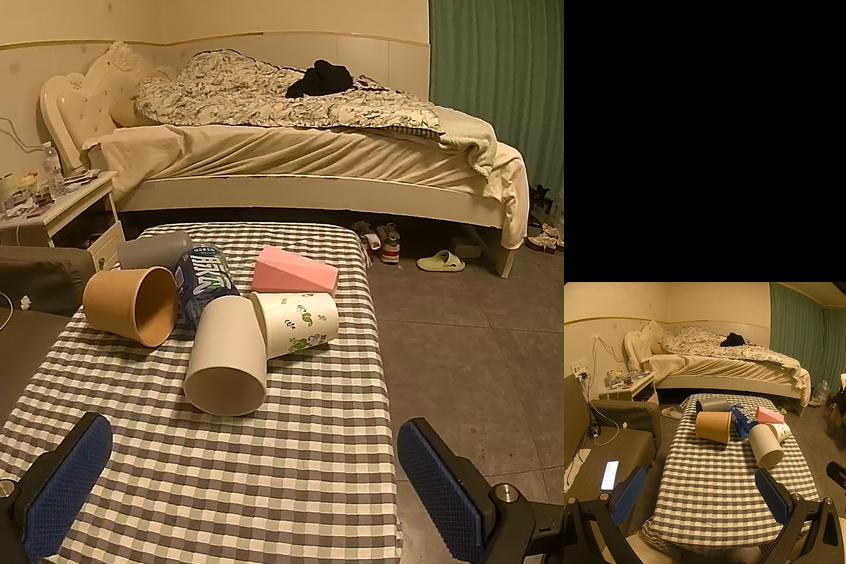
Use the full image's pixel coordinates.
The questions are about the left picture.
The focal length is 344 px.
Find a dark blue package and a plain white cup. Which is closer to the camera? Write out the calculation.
Dark blue package: at (204, 281), depth ~ 35.9 cm
Plain white cup: at (229, 359), depth ~ 27.3 cm
Compare the depths: 27.3 < 35.9
Closer: plain white cup
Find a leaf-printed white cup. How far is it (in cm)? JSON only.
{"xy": [302, 320], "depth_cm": 32.7}
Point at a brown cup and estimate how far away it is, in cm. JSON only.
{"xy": [131, 306], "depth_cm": 32.8}
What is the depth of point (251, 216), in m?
1.460
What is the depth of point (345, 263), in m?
0.494
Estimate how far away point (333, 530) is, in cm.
21.7
